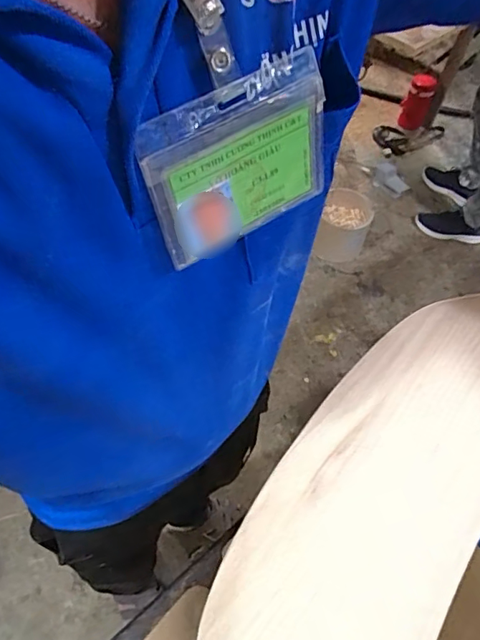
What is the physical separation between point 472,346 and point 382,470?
151 millimetres

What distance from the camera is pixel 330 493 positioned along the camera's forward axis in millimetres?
430

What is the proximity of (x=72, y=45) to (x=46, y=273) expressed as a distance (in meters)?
0.10

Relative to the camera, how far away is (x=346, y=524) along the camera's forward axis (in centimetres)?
41.7

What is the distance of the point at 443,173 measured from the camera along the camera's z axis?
7.354 ft

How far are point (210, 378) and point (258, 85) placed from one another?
8.37 inches

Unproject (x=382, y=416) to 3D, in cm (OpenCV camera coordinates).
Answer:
(13.3, 9.0, 46.5)

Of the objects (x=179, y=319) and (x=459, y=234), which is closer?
(x=179, y=319)

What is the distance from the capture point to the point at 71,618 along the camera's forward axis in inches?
45.60

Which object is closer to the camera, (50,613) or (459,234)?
(50,613)

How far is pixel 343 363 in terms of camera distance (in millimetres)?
1661

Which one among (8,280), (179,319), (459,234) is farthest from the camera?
(459,234)

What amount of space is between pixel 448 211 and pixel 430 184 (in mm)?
182

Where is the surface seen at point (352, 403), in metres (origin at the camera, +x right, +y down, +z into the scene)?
(0.106, 0.078, 0.470)

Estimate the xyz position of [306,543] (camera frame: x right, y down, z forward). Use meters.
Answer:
(0.054, 0.181, 0.405)

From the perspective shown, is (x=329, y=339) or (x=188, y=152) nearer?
(x=188, y=152)

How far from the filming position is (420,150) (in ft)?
7.86

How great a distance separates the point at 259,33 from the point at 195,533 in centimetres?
127.0

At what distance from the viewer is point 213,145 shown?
0.23 metres

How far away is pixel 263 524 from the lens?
0.41 meters

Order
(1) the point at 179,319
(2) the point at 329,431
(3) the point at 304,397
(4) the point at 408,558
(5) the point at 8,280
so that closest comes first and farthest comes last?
1. (5) the point at 8,280
2. (1) the point at 179,319
3. (4) the point at 408,558
4. (2) the point at 329,431
5. (3) the point at 304,397

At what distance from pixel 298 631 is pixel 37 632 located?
1.03m

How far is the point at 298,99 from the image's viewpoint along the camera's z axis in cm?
24.3
